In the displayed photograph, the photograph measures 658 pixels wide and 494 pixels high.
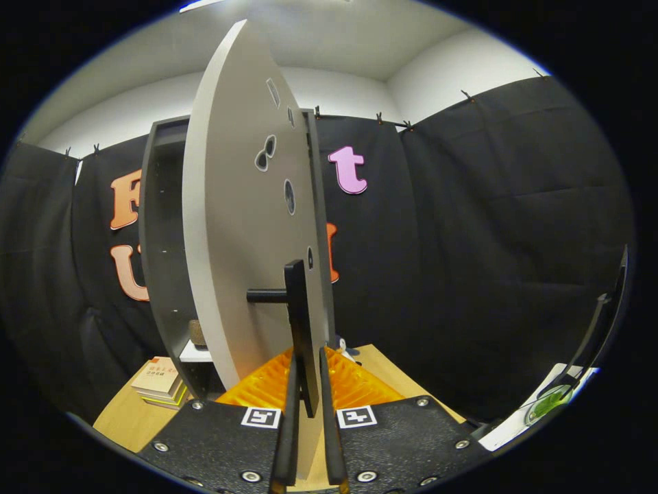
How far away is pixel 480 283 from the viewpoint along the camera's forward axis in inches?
31.19

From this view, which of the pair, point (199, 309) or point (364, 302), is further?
point (364, 302)

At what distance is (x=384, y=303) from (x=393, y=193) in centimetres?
60.4

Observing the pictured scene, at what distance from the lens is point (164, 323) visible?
0.342 meters

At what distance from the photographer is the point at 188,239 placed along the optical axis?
9.8 cm

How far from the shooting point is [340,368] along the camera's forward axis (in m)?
0.110

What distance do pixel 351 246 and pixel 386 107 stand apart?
109.0cm

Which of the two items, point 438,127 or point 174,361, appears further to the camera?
point 438,127

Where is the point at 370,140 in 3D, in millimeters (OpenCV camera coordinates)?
(224, -628, 1025)

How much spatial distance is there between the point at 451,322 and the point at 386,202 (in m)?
0.734

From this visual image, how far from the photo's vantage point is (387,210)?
3.387 ft

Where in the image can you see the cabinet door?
(247, 226)

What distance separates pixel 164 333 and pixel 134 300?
60.4 centimetres

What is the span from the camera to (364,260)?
3.291 feet

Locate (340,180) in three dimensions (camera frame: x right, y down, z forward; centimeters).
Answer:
(5.9, -34.9, 98.5)

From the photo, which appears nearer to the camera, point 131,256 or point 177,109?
point 131,256

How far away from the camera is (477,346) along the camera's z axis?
756 mm

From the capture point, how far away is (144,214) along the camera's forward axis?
0.318 metres
